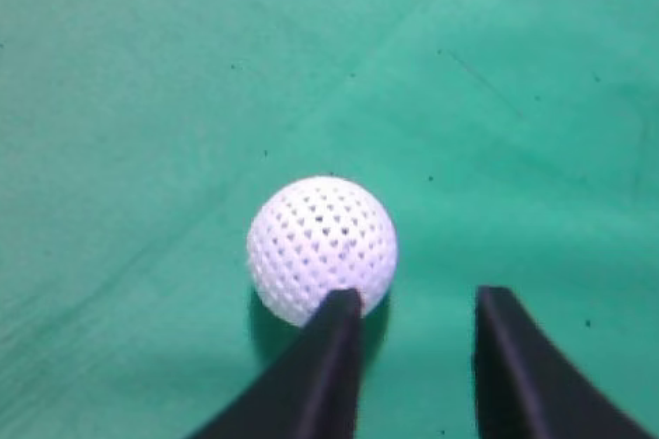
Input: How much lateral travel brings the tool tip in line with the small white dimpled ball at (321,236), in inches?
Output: 1.0 in left, more or less.
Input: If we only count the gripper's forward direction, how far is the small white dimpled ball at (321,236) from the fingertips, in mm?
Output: It's 48 mm.
